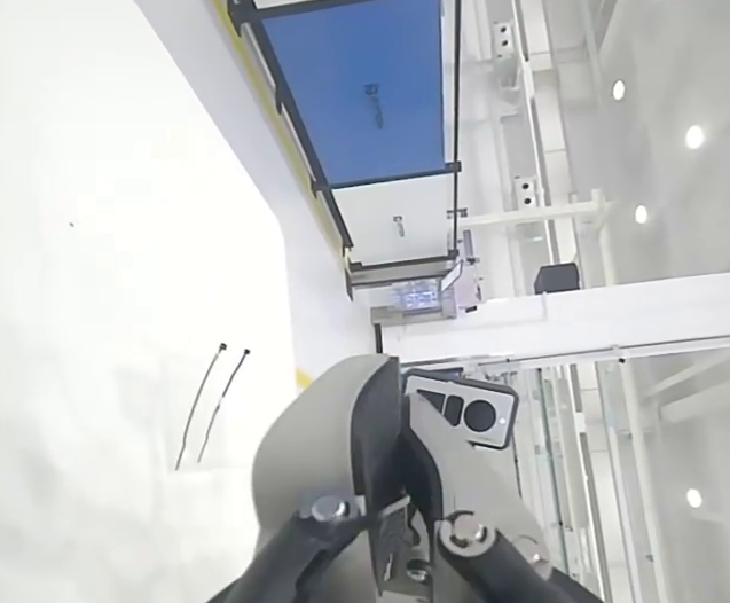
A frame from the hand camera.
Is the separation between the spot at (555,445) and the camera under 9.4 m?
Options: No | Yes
Yes
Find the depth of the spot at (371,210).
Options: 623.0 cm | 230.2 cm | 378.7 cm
378.7 cm
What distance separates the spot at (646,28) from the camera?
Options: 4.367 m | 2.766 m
4.367 m
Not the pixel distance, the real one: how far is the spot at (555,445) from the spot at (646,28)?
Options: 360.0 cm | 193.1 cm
360.0 cm
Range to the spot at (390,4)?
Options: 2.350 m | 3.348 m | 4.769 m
2.350 m
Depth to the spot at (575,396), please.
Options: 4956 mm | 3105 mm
4956 mm
